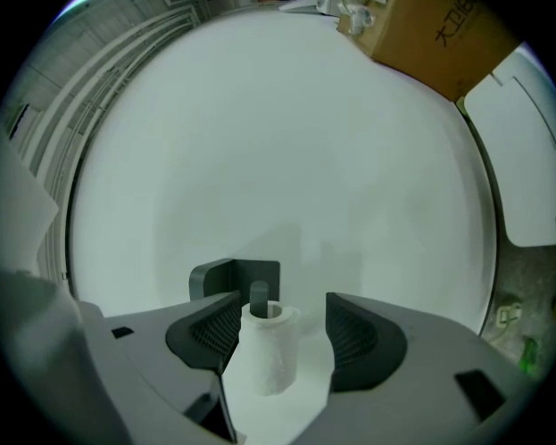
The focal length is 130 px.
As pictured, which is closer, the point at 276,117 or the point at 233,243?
the point at 233,243

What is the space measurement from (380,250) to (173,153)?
50.7 centimetres

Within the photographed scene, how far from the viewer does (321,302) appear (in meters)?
0.211

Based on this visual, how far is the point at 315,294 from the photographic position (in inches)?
8.37

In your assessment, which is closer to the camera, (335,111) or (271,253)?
(271,253)

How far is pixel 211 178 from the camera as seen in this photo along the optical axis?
9.61 inches

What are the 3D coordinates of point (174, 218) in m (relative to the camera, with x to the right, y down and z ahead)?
(-0.215, -0.010, 0.240)

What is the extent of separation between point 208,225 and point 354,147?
0.335 meters

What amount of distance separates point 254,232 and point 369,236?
0.687 feet

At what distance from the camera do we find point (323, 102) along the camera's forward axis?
26.1cm

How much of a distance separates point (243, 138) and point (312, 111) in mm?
174

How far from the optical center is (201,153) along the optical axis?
0.255m

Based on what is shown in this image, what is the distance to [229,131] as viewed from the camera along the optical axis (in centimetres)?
26.0

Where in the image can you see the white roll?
(268,349)

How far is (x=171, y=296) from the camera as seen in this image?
22.5cm

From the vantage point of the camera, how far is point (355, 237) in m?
0.223

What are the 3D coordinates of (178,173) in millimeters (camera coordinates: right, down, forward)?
(-220, -110, 252)
